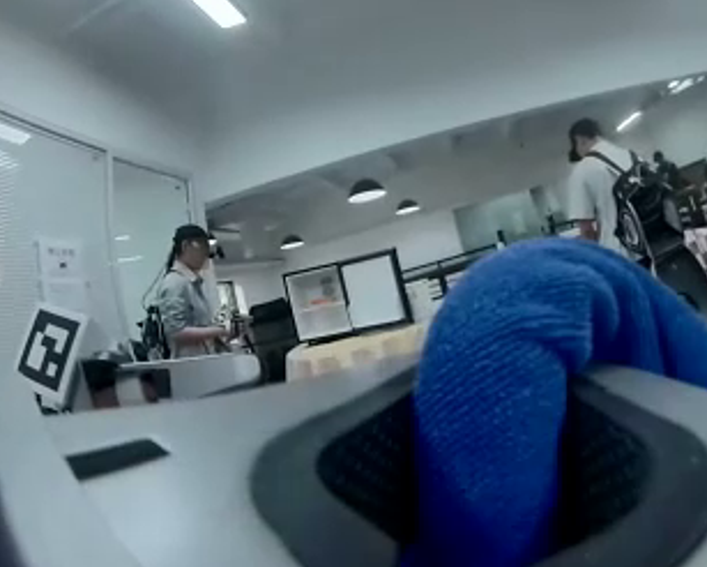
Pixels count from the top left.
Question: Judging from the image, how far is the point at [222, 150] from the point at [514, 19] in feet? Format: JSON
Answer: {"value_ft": 10}

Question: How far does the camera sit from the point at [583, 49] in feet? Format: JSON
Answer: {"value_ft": 7}

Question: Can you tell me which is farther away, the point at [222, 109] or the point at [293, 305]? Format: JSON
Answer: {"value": "point at [222, 109]"}

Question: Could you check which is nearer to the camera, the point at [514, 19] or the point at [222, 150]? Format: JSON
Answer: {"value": "point at [514, 19]"}

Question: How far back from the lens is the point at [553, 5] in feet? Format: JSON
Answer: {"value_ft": 7}

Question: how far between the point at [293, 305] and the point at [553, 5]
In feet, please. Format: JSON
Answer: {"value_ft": 12}

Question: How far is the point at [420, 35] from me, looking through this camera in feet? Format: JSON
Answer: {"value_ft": 9}

